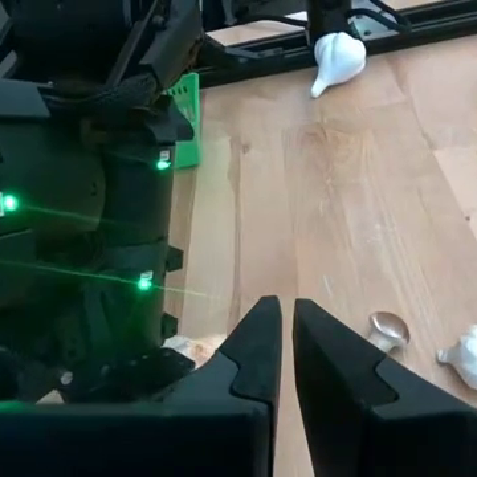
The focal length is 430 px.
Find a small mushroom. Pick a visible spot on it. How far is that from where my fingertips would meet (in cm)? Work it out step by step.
Where the fingertips would meet: at (291, 313), depth ≈ 10.9 cm
Small mushroom: at (390, 330), depth ≈ 27.5 cm
Ahead = object depth - fingertip depth = 27.5 - 10.9 = 16.6 cm
Right of the fingertips ≈ 7.9 cm
Down from the fingertips ≈ 3.9 cm
Straight-line distance = √(ahead² + right² + down²) = √(16.6² + 7.9² + 3.9²) = 18.8 cm
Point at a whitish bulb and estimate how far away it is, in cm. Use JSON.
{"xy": [476, 357], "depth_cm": 24.4}
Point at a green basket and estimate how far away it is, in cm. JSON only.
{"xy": [190, 90], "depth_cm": 49.5}
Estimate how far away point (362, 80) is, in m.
0.518
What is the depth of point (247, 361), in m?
0.070
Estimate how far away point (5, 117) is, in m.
0.134
